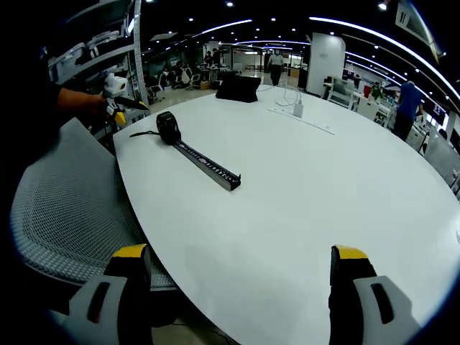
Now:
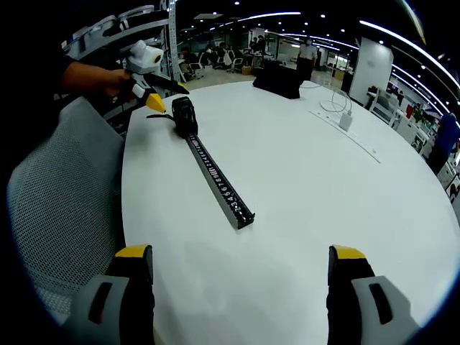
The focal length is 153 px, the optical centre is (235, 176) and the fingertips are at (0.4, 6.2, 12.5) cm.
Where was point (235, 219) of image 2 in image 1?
[228, 184]
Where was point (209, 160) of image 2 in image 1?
[197, 154]
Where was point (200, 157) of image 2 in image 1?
[189, 154]
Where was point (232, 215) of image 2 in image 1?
[225, 182]
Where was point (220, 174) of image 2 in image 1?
[208, 160]
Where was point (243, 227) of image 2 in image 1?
[235, 188]
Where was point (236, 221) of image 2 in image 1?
[229, 184]
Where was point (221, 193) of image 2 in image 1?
[213, 171]
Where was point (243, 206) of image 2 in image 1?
[230, 174]
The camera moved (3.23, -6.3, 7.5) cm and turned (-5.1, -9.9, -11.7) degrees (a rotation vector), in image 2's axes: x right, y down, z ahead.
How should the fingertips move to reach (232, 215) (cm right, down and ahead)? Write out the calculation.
Match in image 1: (225, 182)
Lens distortion: small
With the camera's turn undone = (225, 182) rotated by (5.1, 9.9, 11.7) degrees = (252, 169)
Parallax in y = 169 − 215 = -46 px
Pixels from centre = 169 − 176 = -7 px
Depth = (focal length × move down − pixels from centre × move ahead) / parallax = (153 × (-6.3) − (-7) × 7.5) / (-46) = (-963.9 − (-52.5)) / (-46) = -911.4 / (-46) = 19.8 cm
Right of the camera = (x − centre x) × depth / focal length = (232 − 235) × 19.8 / 153 = -0.4 cm
Down from the camera = (y − centre y) × depth / focal length = (215 − 176) × 19.8 / 153 = 5.0 cm
Offset = (right, down, depth) − fingertips = (-0.4, 5.0, 19.8) − (0.4, 6.2, 12.5) = (-0.8, -1.2, 7.3) cm
Would closing now pinch that exact spot? no
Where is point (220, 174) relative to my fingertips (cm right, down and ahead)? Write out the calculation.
Match in image 1: (208, 160)
Lens distortion: small
With the camera's turn undone = (208, 160) rotated by (5.1, 9.9, 11.7) degrees = (240, 144)
Parallax in y = 144 − 174 = -30 px
Pixels from centre = 144 − 176 = -32 px
Depth = (focal length × move down − pixels from centre × move ahead) / parallax = (153 × (-6.3) − (-32) × 7.5) / (-30) = (-963.9 − (-240)) / (-30) = -723.9 / (-30) = 24.1 cm
Right of the camera = (x − centre x) × depth / focal length = (220 − 235) × 24.1 / 153 = -2.4 cm
Down from the camera = (y − centre y) × depth / focal length = (174 − 176) × 24.1 / 153 = -0.3 cm
Offset = (right, down, depth) − fingertips = (-2.4, -0.3, 24.1) − (0.4, 6.2, 12.5) = (-2.8, -6.5, 11.6) cm
Would closing now pinch that exact spot? no
